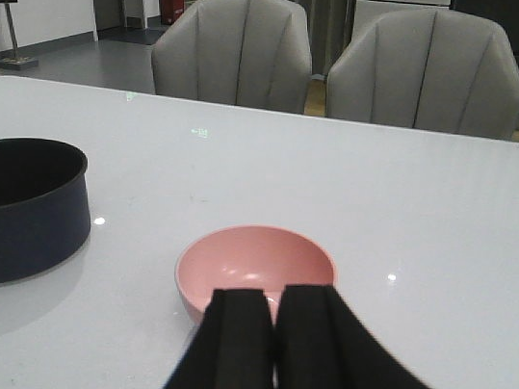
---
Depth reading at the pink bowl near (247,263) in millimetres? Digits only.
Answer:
453
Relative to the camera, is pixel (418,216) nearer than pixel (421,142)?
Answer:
Yep
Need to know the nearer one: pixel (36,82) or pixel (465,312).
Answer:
pixel (465,312)
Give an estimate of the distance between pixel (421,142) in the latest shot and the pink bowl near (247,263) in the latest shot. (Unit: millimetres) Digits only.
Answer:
483
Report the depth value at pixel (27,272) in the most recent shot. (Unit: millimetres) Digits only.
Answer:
463
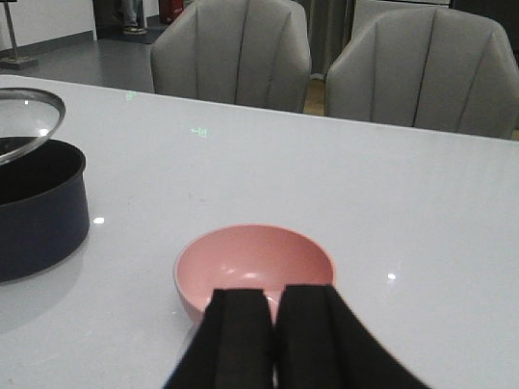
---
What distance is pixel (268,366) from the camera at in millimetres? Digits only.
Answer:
88
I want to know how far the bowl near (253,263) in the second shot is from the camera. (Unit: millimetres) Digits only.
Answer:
453
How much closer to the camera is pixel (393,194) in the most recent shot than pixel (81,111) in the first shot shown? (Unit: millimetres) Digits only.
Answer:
286
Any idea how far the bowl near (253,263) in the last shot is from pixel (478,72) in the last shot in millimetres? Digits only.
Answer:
904
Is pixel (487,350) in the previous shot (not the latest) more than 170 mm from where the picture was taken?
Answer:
Yep
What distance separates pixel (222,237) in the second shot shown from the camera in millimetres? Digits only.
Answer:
443
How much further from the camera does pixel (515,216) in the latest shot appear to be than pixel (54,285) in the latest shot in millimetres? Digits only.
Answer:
130
